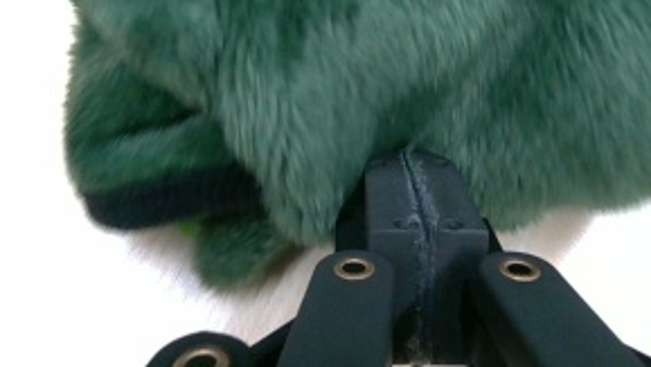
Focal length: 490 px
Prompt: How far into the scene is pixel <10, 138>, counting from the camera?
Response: About 136 mm

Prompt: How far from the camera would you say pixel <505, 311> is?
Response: About 63 mm

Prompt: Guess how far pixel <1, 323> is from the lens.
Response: About 122 mm

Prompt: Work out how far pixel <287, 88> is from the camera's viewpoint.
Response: About 103 mm

